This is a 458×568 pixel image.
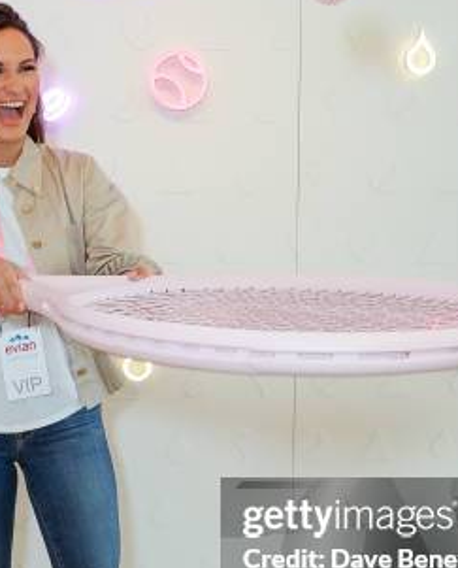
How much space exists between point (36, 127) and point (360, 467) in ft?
3.70

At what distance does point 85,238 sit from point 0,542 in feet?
1.83

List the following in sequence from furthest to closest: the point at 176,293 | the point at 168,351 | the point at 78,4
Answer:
1. the point at 78,4
2. the point at 176,293
3. the point at 168,351

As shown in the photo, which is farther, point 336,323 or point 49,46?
point 49,46

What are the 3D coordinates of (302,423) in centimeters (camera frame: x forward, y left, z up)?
(257, -17, -32)

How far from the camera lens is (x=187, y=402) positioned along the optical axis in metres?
2.54

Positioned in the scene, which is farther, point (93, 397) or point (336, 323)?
point (93, 397)

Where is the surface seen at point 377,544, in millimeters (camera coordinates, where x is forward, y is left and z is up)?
(2655, -360, -628)

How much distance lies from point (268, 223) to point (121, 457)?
632 millimetres

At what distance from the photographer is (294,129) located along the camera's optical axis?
2.49 meters

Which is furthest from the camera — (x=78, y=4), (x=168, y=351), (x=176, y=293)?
(x=78, y=4)

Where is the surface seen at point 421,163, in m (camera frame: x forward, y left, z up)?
(2.53, -0.43, 0.27)

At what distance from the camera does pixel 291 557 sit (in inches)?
104

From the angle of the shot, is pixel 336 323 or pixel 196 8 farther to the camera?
pixel 196 8

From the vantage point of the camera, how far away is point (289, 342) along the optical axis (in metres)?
1.24

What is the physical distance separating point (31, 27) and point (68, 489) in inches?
41.1

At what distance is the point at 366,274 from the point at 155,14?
0.74 m

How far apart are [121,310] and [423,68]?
126 centimetres

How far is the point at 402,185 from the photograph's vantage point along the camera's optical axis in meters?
2.53

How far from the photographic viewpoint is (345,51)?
2.48 meters

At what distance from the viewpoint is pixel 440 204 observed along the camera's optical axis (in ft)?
8.36

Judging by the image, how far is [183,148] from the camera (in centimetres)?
247

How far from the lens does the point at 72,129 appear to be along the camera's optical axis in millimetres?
2440
